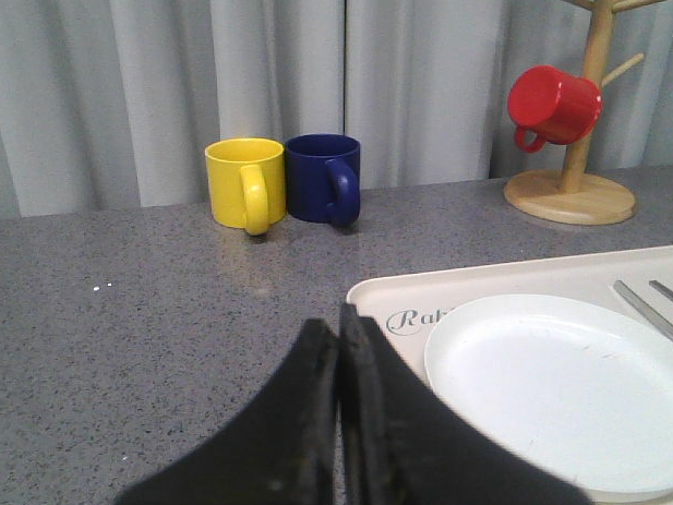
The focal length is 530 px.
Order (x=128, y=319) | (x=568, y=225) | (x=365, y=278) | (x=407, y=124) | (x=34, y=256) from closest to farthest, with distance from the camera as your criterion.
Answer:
1. (x=128, y=319)
2. (x=365, y=278)
3. (x=34, y=256)
4. (x=568, y=225)
5. (x=407, y=124)

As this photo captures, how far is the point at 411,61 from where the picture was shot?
64.3 centimetres

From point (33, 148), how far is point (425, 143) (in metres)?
0.467

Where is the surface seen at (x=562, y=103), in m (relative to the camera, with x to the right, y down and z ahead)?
(0.224, -0.149, 0.529)

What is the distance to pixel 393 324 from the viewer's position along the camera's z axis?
1.452ft

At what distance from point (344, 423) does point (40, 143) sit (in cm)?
61.6

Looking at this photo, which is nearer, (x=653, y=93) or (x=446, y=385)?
(x=446, y=385)

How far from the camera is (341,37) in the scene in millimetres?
614

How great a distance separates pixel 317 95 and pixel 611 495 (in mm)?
498

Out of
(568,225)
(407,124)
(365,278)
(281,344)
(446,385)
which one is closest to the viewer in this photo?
(446,385)

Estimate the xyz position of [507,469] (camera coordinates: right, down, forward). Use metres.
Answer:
(0.020, 0.025, 0.064)

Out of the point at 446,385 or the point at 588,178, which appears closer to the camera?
the point at 446,385

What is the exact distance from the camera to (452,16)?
2.013 feet

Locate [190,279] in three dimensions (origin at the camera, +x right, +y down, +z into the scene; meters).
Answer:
(-0.138, 0.026, 0.509)

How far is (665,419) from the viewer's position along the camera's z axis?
348 millimetres

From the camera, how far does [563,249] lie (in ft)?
1.812

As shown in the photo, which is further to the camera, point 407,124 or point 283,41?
point 407,124

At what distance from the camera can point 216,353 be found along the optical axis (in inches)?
16.23

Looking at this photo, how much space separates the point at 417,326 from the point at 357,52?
340 mm

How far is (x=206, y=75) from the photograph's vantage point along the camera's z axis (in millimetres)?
627

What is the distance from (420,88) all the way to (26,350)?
1.647ft

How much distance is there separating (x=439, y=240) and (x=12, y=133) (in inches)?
18.95

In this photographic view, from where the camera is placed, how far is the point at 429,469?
0.210ft
